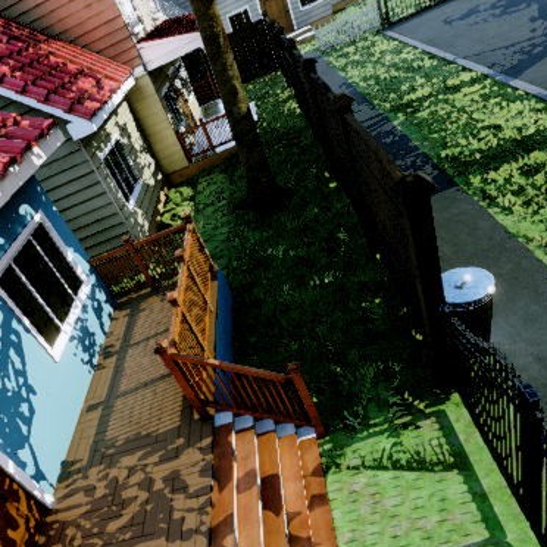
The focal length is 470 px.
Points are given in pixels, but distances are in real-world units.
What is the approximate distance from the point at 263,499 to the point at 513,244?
5380 millimetres

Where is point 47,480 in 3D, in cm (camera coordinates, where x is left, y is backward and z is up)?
(260, -493, -238)

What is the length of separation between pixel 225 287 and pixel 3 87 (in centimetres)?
571

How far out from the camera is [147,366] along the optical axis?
6397mm

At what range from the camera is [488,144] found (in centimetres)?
1037

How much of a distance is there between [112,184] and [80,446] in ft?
22.5

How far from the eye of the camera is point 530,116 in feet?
35.9

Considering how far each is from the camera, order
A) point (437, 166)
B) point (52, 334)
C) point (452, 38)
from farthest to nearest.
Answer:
point (452, 38) → point (437, 166) → point (52, 334)

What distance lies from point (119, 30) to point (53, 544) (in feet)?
43.3

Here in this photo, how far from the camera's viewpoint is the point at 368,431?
209 inches

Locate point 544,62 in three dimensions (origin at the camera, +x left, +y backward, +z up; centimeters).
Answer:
(-674, -1337, 513)

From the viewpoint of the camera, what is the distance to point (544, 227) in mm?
7589

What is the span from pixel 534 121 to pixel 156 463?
1028 cm

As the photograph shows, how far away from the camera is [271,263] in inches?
364

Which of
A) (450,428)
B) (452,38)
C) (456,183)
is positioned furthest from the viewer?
(452,38)

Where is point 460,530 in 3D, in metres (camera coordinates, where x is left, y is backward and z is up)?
(-1.70, -4.14, -2.36)

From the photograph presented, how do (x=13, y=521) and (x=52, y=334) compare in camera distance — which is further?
(x=52, y=334)

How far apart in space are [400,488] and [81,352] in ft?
15.4

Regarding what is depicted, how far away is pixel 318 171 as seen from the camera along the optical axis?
12.3 m

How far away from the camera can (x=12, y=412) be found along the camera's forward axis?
190 inches

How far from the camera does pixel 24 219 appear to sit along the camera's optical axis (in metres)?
6.49

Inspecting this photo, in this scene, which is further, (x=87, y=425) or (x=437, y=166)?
(x=437, y=166)

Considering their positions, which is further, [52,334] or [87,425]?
[52,334]
